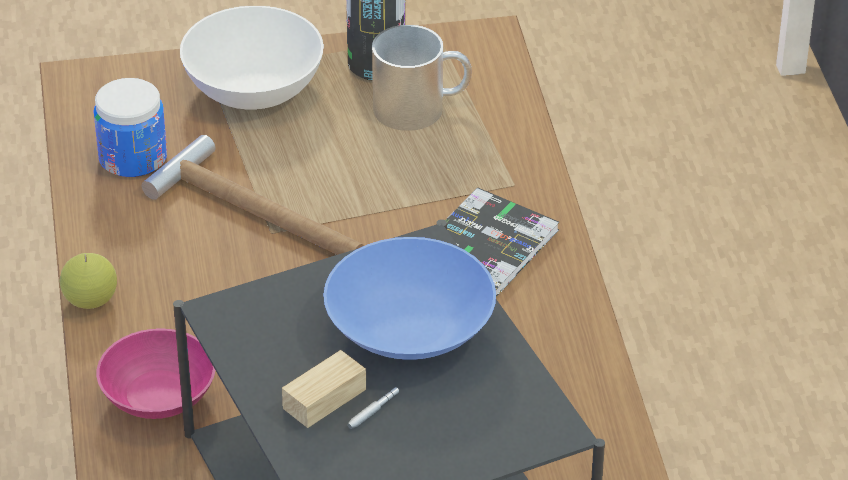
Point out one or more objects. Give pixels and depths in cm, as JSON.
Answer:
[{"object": "mug", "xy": [411, 77], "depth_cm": 312.5}]

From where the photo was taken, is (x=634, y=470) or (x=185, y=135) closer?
(x=634, y=470)

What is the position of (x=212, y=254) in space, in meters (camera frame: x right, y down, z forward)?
(-0.252, 0.017, 3.007)

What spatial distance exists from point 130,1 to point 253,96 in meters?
1.696

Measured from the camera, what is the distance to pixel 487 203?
10.031 ft

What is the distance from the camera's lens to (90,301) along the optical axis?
9.527 ft

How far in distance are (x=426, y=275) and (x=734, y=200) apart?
177.2 cm

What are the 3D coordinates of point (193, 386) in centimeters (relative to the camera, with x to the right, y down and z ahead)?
(-25.8, 16.4, 282.9)

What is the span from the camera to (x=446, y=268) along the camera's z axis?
265.8 cm

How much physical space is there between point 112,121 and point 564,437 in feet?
2.712

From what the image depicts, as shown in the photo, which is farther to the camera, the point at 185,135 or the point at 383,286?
the point at 185,135

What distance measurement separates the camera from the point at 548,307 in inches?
115.68

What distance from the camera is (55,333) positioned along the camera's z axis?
4098 mm

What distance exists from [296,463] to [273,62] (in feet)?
3.002

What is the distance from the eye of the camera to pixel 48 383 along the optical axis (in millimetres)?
4012

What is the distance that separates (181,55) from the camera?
10.471ft

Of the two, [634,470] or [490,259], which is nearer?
[634,470]

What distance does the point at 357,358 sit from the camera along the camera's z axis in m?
2.591
